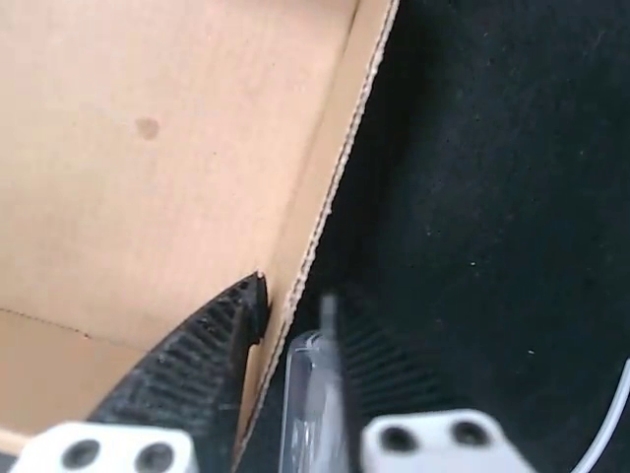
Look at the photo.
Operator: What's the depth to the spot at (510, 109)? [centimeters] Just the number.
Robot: 14.7
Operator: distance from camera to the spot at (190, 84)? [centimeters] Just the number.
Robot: 14.1
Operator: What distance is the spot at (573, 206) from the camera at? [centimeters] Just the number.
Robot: 15.2
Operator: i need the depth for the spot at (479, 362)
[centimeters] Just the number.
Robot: 15.6
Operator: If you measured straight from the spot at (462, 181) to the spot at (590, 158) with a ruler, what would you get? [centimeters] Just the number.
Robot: 4.4
